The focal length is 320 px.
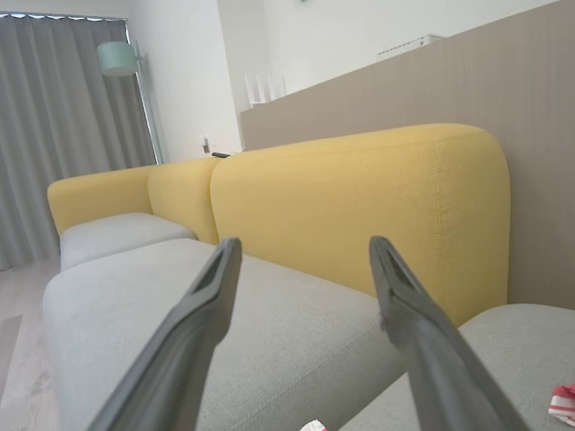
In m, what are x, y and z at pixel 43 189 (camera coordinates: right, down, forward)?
(-2.062, -0.218, 2.783)

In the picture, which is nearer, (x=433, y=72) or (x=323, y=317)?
(x=323, y=317)

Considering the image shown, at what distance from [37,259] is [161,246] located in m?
2.29

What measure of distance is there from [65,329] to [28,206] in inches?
103.29

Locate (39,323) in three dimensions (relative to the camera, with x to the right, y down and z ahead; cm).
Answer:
(-118.2, 51.7, 154.5)

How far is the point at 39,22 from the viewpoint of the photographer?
2.69 meters

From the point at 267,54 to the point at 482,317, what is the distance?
169.3 centimetres

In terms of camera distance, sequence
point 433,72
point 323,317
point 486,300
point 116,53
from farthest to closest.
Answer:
point 116,53 > point 433,72 > point 486,300 > point 323,317

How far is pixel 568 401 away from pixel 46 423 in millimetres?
1197

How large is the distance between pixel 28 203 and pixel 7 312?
134.0 cm

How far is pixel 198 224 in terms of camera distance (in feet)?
5.25

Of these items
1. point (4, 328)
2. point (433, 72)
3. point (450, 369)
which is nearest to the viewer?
point (450, 369)

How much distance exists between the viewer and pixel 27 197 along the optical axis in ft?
8.95

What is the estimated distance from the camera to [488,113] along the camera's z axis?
2.397 feet

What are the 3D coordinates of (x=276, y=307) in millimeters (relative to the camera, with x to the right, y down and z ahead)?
(-20, 181, 629)

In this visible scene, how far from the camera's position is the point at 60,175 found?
284.5 centimetres

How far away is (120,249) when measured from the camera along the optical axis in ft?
4.38

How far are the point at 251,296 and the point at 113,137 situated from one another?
9.721 ft

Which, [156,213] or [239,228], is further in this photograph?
[156,213]

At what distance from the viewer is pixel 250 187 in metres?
1.12

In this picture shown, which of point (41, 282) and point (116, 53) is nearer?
point (41, 282)

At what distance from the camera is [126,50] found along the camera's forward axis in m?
2.56

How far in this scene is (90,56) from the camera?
2914 mm
